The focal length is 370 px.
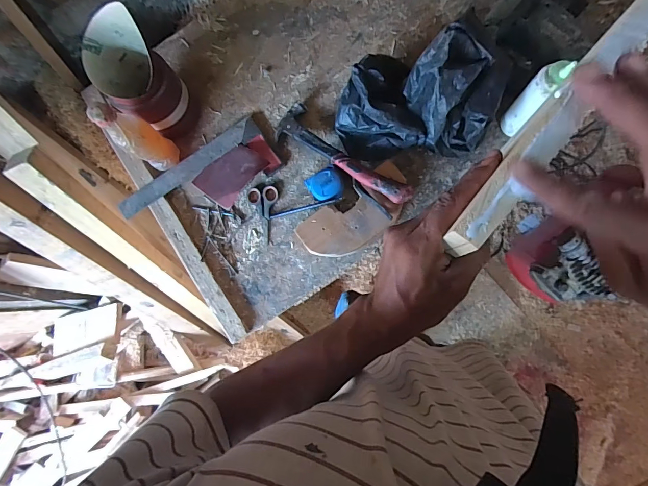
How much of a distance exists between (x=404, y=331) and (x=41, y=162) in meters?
0.744

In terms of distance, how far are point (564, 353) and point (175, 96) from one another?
4.917 ft

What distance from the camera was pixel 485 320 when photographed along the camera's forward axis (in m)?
1.391

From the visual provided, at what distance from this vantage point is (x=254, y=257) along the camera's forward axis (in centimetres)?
68.6

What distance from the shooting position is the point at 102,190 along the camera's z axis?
901 mm

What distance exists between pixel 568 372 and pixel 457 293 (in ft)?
4.472

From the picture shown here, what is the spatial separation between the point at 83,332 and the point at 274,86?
1066 millimetres

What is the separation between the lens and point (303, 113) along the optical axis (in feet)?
2.273

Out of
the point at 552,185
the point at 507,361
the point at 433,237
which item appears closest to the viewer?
the point at 552,185

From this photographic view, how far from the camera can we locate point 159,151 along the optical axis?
640 mm

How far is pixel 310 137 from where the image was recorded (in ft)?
2.210

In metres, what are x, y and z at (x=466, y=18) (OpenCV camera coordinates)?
(0.198, -0.313, 0.513)

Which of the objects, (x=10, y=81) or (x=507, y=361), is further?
(x=507, y=361)

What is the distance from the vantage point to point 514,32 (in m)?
0.627

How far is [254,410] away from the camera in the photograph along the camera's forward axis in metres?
0.341

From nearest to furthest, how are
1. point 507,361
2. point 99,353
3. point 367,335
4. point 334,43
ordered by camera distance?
point 367,335
point 334,43
point 99,353
point 507,361

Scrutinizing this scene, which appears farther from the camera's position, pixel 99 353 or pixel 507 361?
pixel 507 361

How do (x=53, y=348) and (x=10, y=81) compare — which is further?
(x=53, y=348)

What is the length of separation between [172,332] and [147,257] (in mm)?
339

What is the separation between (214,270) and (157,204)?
165mm

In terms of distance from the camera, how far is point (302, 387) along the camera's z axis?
349mm

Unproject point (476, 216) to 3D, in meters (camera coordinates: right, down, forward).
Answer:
(0.100, -0.017, 0.241)

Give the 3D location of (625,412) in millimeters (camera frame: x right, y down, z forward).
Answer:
(1058, 595, 1292)
